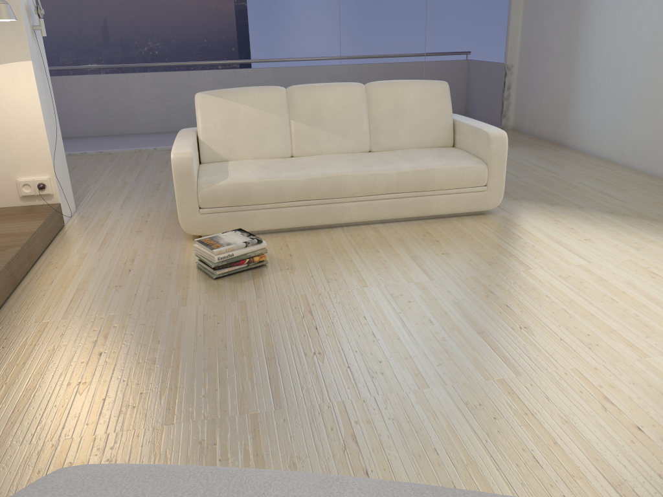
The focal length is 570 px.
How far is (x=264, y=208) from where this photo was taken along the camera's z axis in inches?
143

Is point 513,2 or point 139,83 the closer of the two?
point 513,2

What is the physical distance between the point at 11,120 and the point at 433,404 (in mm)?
3240

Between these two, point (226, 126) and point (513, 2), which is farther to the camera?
point (513, 2)

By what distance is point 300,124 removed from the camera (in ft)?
13.3

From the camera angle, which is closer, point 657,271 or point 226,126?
point 657,271

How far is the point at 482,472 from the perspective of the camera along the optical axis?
1677mm

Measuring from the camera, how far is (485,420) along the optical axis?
6.22 ft

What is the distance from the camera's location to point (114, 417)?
77.4 inches

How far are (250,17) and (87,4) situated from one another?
5.51m

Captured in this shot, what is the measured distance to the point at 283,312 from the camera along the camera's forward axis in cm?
267

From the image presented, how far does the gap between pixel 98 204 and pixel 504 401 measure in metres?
3.54

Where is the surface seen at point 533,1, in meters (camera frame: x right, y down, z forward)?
(2.24, -2.74, 6.36)

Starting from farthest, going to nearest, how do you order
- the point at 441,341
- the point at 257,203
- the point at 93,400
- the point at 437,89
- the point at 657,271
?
the point at 437,89 > the point at 257,203 > the point at 657,271 > the point at 441,341 > the point at 93,400

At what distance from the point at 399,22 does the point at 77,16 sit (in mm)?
6446

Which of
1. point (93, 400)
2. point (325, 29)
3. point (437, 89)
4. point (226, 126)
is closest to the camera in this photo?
point (93, 400)

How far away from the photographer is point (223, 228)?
3610mm

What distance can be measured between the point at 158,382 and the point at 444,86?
3.09 metres

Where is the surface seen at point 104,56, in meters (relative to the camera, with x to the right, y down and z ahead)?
(-4.15, -3.51, 10.50)

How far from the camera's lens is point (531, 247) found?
11.0 ft

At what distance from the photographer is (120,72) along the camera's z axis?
10.8 metres

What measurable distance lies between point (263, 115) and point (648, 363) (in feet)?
9.29

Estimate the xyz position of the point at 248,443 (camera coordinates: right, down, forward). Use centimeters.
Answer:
(-26, 62, 182)
